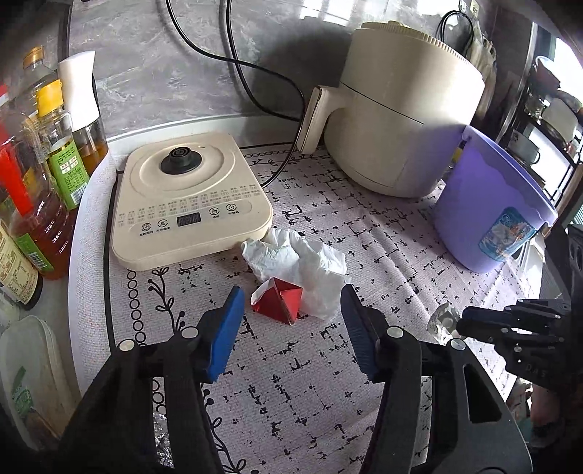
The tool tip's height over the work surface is 6 cm.
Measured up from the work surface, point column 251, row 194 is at 3 cm.
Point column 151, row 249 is 3 cm above the work surface.
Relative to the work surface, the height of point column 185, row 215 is 3 cm.
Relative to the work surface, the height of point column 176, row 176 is 3 cm.
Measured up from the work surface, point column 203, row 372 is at 10 cm.
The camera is 18 cm above the work surface.
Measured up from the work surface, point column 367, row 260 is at 0 cm.
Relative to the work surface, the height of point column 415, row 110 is 15 cm.
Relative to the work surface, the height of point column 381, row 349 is 11 cm.
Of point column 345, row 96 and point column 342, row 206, point column 345, row 96 is higher.
